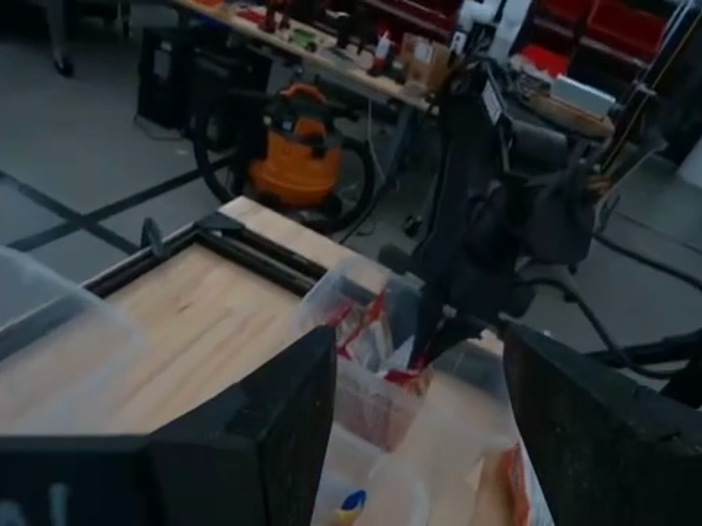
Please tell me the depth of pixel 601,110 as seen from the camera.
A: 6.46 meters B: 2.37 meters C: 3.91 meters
B

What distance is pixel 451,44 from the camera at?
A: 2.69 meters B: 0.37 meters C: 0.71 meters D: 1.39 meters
A

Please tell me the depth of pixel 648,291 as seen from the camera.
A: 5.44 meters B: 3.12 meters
B

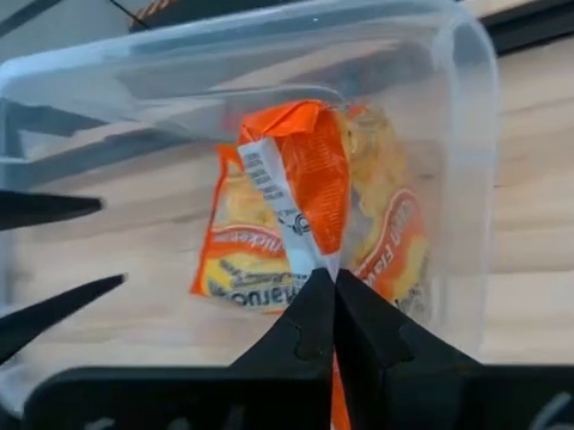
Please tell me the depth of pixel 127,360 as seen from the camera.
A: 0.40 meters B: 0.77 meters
A

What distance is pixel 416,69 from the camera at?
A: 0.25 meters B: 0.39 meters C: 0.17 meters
A

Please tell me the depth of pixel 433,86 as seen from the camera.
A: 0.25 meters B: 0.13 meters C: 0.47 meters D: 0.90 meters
A

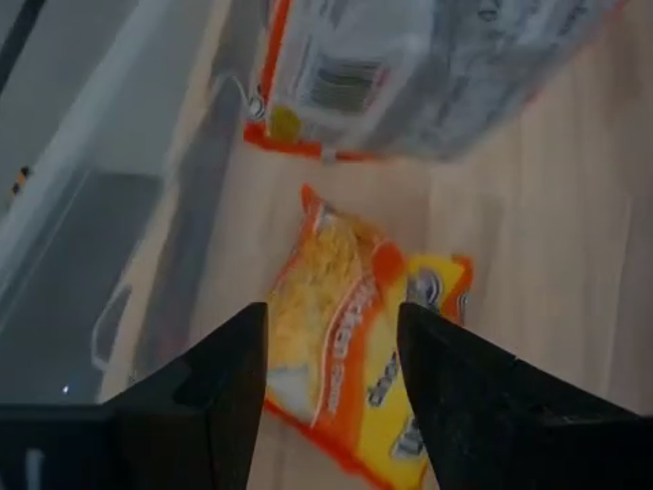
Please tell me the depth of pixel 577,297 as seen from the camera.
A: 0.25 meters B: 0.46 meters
A

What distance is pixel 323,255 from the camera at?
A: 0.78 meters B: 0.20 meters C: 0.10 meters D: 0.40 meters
B

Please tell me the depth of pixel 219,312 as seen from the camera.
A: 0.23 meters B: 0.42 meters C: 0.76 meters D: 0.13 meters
A

